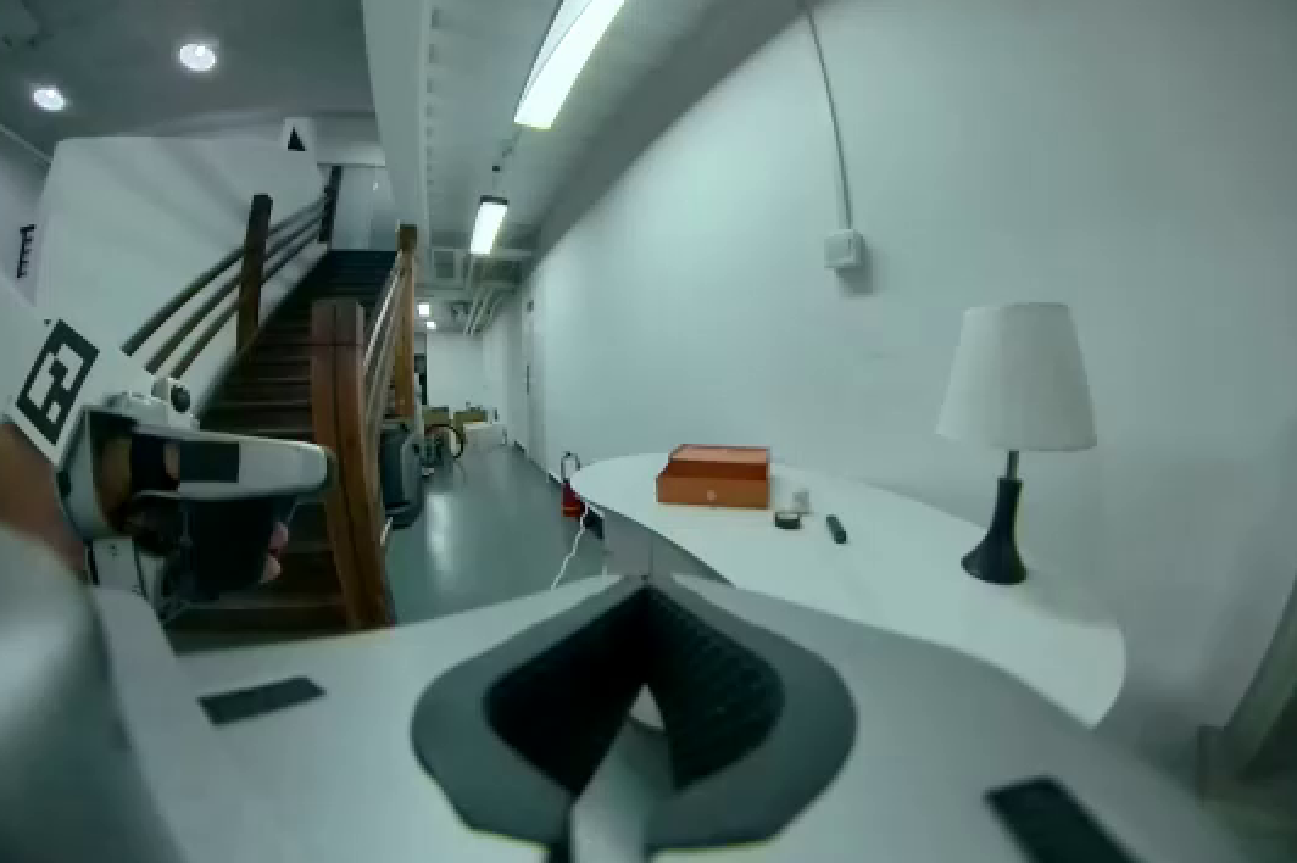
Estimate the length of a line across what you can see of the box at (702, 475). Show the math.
True size ≈ 26.4 cm
Edges: (659, 474), (769, 478)
Size in the image = √((769 − 659)² + (478 − 474)²) = 110 px
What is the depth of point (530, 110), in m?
1.410
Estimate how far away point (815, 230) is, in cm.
93.6
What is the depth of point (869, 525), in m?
0.594
